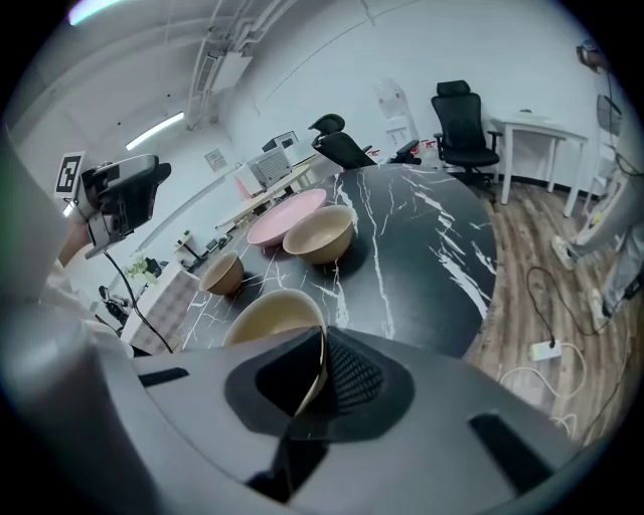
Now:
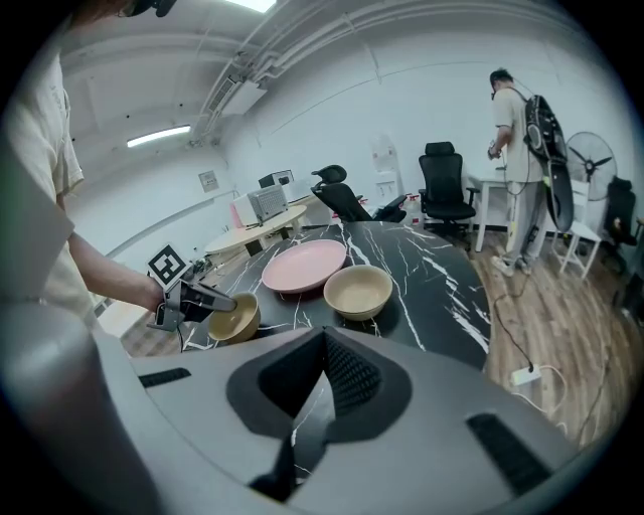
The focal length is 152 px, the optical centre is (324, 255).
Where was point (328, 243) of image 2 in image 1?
[312, 192]
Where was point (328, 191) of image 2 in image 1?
[327, 143]
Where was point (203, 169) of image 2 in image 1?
[208, 149]
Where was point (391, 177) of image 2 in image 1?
[403, 123]
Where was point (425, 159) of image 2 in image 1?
[438, 100]
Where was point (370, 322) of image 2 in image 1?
[332, 266]
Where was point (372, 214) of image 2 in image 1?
[381, 163]
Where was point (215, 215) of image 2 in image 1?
[229, 192]
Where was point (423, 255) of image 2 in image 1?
[415, 191]
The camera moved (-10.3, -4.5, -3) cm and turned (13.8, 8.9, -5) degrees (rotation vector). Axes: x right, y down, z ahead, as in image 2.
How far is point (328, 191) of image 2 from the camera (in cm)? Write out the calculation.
Match in image 1: (327, 143)
Lens distortion: too large to triangulate
Depth by eye ≈ 108.0 cm
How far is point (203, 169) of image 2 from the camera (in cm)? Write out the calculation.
Match in image 1: (208, 149)
Lens distortion: too large to triangulate
Depth by eye ≈ 318.9 cm
